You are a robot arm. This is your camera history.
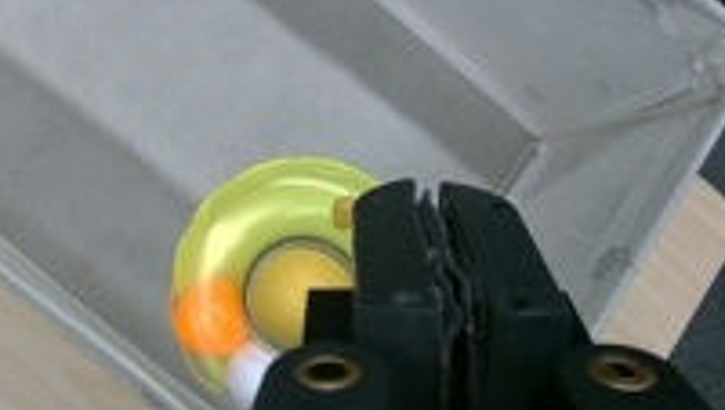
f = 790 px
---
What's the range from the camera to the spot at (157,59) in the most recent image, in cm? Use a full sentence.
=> As far as I can tell, the spot at (157,59) in the most recent image is 47.5 cm from the camera.
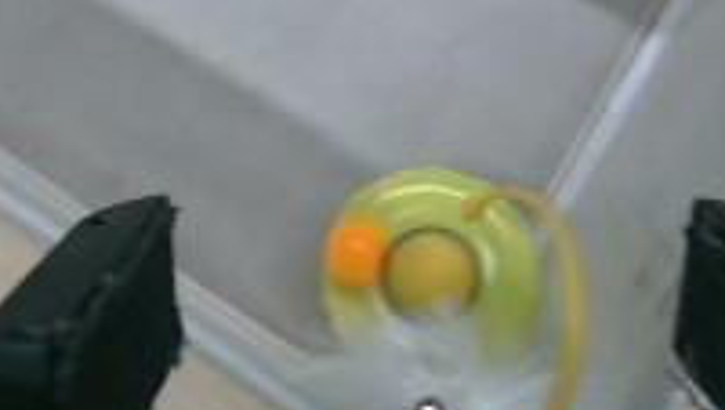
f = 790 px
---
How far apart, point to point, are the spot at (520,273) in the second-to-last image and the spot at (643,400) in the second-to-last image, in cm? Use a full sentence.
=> The distance separating the spot at (520,273) in the second-to-last image and the spot at (643,400) in the second-to-last image is roughly 2.3 cm.
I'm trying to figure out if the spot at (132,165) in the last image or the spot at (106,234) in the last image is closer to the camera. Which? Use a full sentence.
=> The nearer to the camera, of the spot at (132,165) in the last image and the spot at (106,234) in the last image, is the spot at (106,234) in the last image.
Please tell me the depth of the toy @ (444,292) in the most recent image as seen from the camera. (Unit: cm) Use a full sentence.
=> Along the camera's viewing axis, the toy @ (444,292) in the most recent image is 30.5 cm out.
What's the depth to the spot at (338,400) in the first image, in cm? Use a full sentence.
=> Along the camera's viewing axis, the spot at (338,400) in the first image is 7.1 cm out.
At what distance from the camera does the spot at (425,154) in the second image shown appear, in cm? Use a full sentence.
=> The spot at (425,154) in the second image shown sits 36.7 cm from the camera.
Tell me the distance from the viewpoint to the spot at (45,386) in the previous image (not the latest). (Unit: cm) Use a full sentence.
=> The spot at (45,386) in the previous image (not the latest) appears at a camera distance of 43.8 cm.
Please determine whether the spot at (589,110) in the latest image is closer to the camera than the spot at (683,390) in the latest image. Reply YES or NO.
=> NO
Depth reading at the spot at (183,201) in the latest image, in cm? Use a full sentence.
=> From where the picture was taken, the spot at (183,201) in the latest image is about 35.9 cm away.
